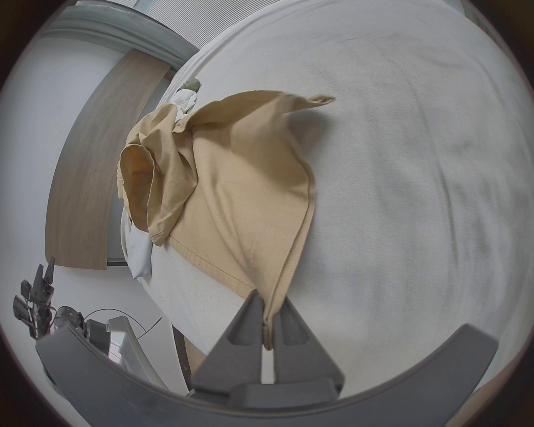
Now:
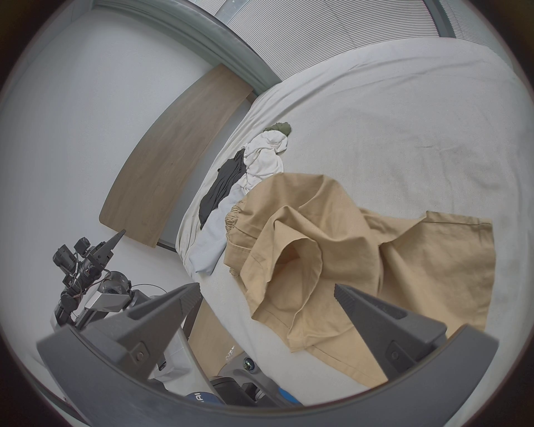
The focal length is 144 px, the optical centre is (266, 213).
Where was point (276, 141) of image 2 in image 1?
[183, 99]
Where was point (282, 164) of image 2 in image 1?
hidden
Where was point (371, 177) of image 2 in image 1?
[286, 84]
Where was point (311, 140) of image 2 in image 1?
[218, 83]
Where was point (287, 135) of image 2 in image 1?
[196, 91]
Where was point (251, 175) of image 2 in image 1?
hidden
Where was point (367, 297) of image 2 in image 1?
on the gripper
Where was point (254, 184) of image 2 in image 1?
hidden
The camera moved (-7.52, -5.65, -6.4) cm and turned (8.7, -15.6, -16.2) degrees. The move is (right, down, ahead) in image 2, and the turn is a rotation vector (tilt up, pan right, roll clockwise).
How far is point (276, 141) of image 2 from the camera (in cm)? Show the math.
Same point in image 1: (183, 99)
Lens distortion: too large to triangulate
Estimated depth ≈ 42.3 cm
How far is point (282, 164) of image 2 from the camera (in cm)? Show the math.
Same point in image 1: hidden, so can't triangulate
Estimated depth ≈ 39.1 cm
